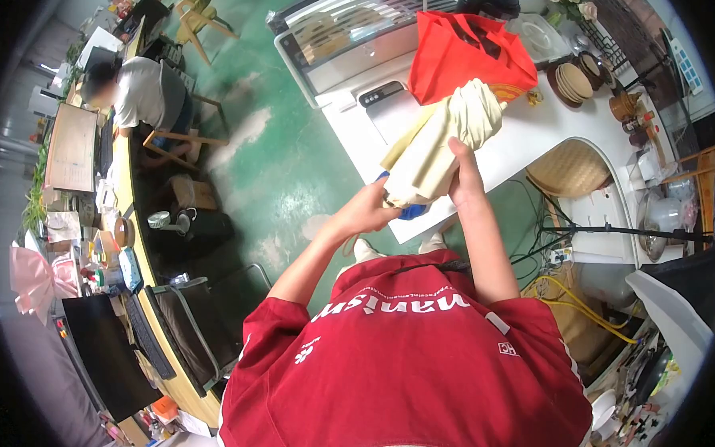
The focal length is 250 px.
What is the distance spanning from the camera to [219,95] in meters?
1.442

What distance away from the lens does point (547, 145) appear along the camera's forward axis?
54.3cm

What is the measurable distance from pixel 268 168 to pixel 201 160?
1.767ft

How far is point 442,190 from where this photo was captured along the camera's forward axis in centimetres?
33.6

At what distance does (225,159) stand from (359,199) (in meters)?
1.432

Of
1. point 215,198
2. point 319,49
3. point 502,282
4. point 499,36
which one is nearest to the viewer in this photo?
point 502,282

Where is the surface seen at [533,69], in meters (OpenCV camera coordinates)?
(0.399, -0.342, 0.363)

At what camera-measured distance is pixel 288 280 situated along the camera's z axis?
35.7 cm

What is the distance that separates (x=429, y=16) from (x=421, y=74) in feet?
0.518

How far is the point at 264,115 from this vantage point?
1386 mm

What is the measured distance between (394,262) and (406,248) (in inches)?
32.09

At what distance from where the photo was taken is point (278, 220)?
138.0 cm

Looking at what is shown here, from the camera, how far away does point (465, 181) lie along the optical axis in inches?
12.44

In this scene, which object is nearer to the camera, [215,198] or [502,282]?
[502,282]

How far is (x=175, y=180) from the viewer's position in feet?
3.785

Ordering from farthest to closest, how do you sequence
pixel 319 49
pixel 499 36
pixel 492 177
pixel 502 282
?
pixel 492 177 > pixel 319 49 > pixel 499 36 > pixel 502 282

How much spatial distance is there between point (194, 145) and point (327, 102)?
1236 mm

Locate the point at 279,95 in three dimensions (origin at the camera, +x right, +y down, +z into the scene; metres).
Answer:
(-0.511, -0.824, 1.381)

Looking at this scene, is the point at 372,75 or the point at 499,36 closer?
the point at 499,36

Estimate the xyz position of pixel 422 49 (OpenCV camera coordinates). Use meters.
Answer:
(0.149, -0.393, 0.442)

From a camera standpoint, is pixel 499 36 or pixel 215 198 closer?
pixel 499 36

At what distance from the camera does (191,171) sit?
1.318 meters

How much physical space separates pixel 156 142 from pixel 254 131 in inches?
25.43
